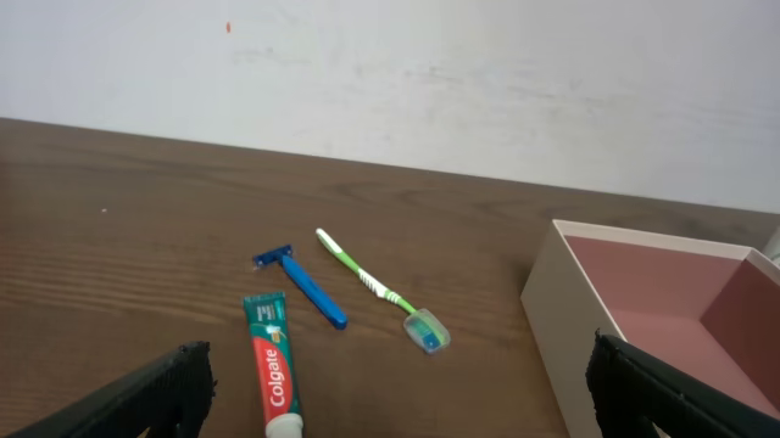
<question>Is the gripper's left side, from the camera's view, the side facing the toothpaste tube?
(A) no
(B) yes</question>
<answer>(B) yes</answer>
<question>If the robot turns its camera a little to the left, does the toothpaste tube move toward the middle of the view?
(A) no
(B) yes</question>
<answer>(B) yes</answer>
